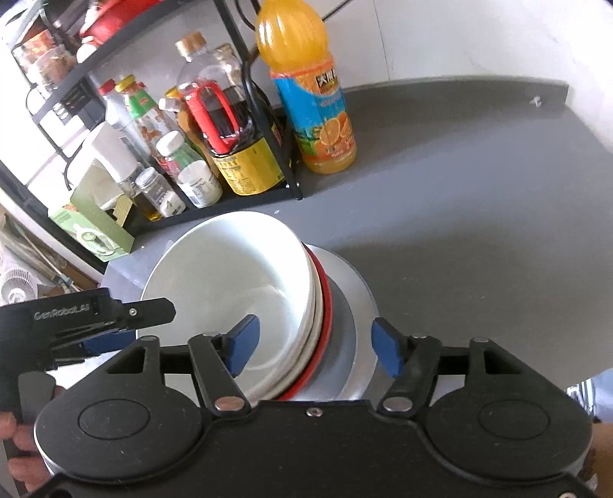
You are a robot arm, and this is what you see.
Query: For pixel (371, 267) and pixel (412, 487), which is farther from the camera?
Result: pixel (371, 267)
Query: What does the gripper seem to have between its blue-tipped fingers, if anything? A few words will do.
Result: A tilted stack of dishes
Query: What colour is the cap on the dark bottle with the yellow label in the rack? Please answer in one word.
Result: Gold
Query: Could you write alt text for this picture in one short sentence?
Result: A robotic gripper reaches around a stack of bowls and plates on a grey counter beside a rack of bottles and jars.
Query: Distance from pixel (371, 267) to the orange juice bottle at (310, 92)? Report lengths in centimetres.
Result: approx. 21.2 centimetres
